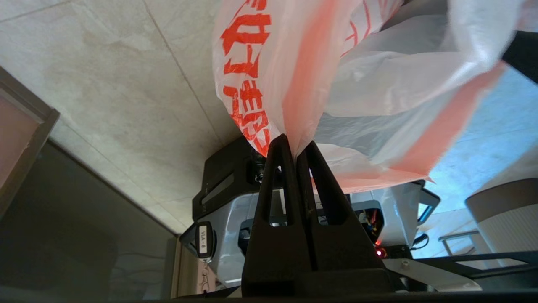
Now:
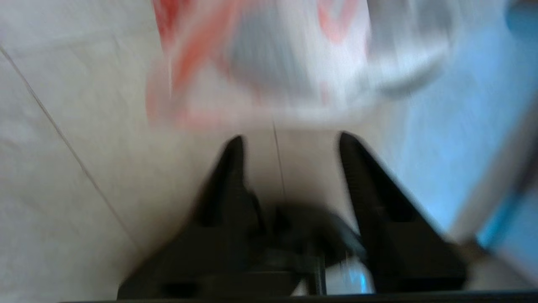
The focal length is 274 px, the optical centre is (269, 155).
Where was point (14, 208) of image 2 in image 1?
[140, 97]
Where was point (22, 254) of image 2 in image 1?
[145, 130]
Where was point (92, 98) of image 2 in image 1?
[189, 16]
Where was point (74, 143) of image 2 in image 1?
[176, 53]
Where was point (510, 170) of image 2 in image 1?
out of view
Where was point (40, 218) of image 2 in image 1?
[155, 106]
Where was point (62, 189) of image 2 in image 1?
[168, 87]
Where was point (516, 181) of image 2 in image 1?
out of view
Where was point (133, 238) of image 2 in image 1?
[215, 129]
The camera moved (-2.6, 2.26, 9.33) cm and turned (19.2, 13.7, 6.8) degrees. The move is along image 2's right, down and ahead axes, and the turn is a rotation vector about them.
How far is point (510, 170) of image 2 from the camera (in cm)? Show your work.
In image 1: out of view, so can't triangulate
Estimated depth ≈ 89.8 cm
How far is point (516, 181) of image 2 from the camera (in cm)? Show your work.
In image 1: out of view, so can't triangulate
Estimated depth ≈ 94.2 cm
